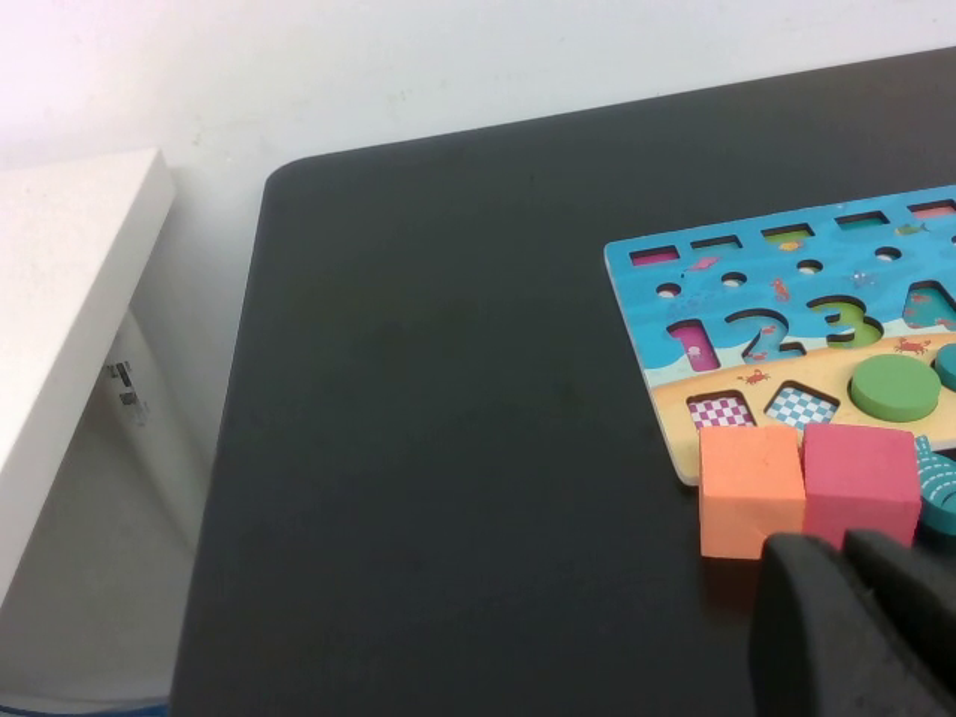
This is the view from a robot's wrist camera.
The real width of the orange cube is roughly 3.5 cm.
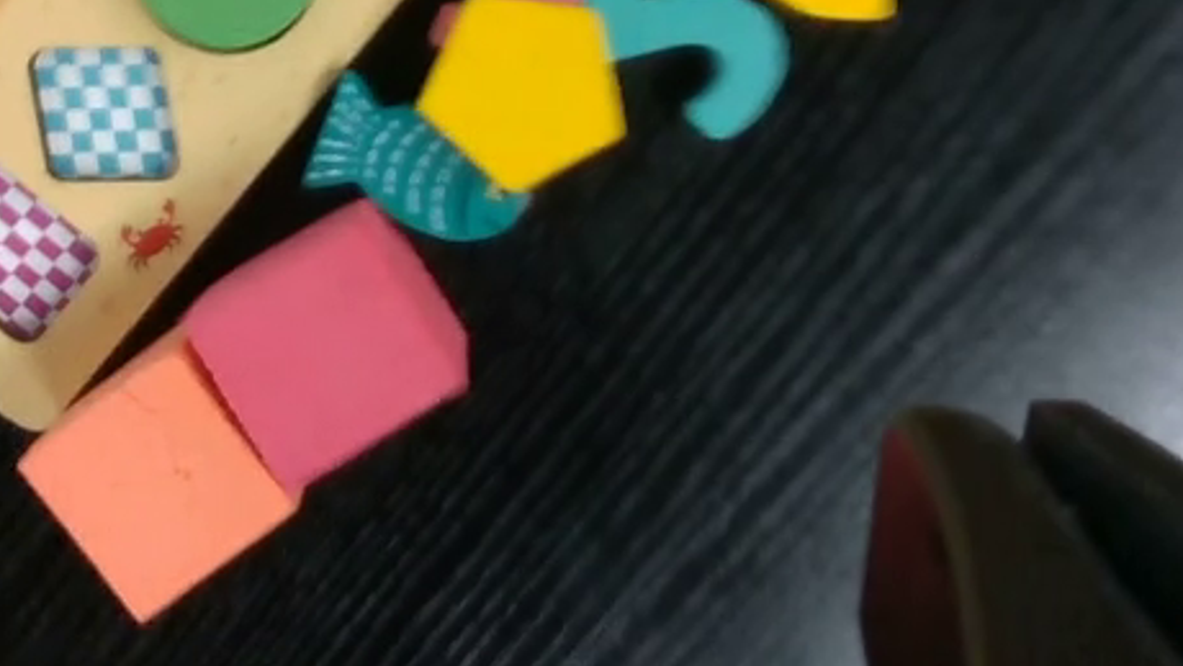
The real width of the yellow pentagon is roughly 3.4 cm.
